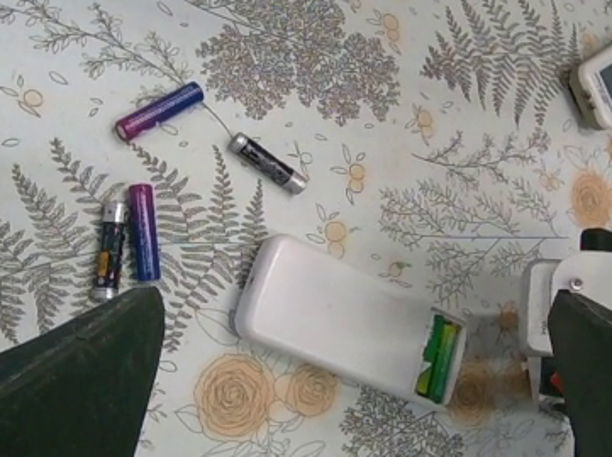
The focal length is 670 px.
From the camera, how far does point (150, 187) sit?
30.1cm

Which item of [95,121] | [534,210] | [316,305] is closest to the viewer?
[95,121]

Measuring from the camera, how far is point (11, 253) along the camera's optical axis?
28.0 cm

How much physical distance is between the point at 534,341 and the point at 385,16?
216 mm

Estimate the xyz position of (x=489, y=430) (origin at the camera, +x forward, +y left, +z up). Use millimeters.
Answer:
(387, -109, -120)

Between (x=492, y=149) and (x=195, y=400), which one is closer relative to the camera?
(x=195, y=400)

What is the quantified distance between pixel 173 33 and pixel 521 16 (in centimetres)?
24.7

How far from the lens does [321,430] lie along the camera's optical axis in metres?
0.34

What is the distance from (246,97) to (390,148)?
8.9 centimetres

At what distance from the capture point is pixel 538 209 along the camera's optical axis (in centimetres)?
42.9

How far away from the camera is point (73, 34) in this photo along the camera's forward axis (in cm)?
30.2

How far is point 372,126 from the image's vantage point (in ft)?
1.22

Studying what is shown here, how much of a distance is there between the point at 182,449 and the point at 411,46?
0.26 metres

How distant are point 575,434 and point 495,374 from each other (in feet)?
0.91

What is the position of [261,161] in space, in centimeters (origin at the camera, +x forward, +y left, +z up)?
(32.9, 2.1, 3.3)

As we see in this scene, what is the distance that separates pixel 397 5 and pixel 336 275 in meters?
0.17

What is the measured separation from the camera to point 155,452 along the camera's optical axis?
29.6cm

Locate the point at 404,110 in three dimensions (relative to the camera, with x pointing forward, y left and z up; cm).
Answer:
(38.5, -5.8, 6.9)

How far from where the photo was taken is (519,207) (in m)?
0.42

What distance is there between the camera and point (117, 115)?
307 mm

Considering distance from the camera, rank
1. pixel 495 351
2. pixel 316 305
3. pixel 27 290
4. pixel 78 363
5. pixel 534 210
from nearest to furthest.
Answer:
pixel 78 363 < pixel 27 290 < pixel 316 305 < pixel 495 351 < pixel 534 210

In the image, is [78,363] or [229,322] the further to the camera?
[229,322]

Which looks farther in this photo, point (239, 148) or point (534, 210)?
point (534, 210)
